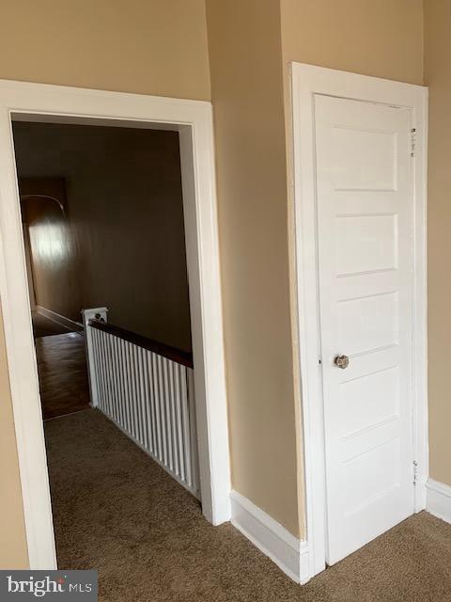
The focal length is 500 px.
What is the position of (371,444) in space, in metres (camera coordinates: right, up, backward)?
(0.67, -0.66, -2.29)

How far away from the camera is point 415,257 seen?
7.77 feet

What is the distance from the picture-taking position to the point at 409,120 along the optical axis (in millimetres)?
2262

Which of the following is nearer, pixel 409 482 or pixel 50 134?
pixel 409 482

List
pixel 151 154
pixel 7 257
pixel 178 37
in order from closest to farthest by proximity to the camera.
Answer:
pixel 7 257 < pixel 178 37 < pixel 151 154

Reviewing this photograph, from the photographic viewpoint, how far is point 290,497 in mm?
2111

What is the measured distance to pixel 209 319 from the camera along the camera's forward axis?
237cm

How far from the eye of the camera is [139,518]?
8.59ft

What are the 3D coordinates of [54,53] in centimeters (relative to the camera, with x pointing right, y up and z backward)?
(-64, 93, -187)

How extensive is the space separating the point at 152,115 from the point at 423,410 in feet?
6.27

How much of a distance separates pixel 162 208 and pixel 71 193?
332 centimetres

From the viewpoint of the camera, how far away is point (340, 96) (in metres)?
2.01

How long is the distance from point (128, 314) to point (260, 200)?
317cm

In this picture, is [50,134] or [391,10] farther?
[50,134]

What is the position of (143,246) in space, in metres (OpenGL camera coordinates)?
(-0.74, 0.49, -4.46)

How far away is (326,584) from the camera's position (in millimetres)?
2059

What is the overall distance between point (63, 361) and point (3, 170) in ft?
16.2

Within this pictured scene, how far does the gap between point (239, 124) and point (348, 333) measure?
1.01 m

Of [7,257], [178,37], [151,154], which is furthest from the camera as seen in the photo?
[151,154]

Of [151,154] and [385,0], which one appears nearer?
[385,0]

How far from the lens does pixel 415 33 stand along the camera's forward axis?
227 centimetres

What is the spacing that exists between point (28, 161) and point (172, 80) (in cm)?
442

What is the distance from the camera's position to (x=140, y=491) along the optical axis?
114 inches
